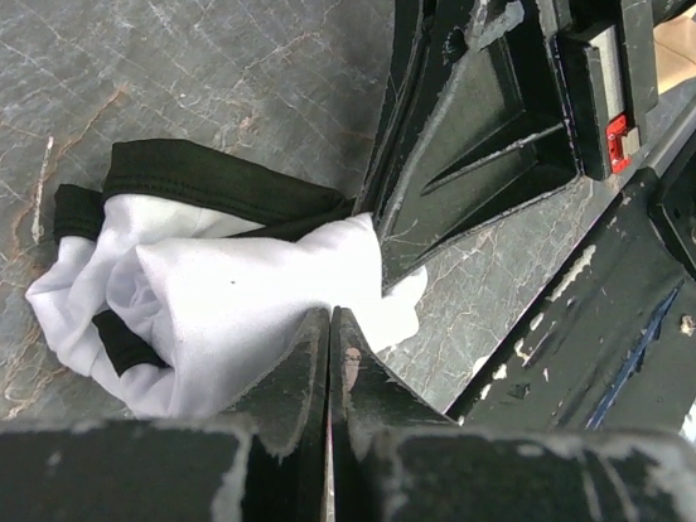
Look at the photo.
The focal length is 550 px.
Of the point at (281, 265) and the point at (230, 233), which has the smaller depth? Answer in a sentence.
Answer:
When the point at (281, 265) and the point at (230, 233) are compared by distance to the camera, the closer is the point at (281, 265).
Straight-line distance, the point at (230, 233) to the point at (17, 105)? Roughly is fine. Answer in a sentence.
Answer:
From the point at (230, 233) to the point at (17, 105) it is 0.08 m.
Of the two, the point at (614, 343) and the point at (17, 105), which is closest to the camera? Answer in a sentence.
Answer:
Between the point at (17, 105) and the point at (614, 343), the nearer to the camera turns out to be the point at (17, 105).
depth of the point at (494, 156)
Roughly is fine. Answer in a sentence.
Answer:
The distance between the lens and the point at (494, 156) is 0.17 m.
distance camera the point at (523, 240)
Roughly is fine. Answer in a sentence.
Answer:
From the viewpoint of this photo, the point at (523, 240) is 0.26 m away.
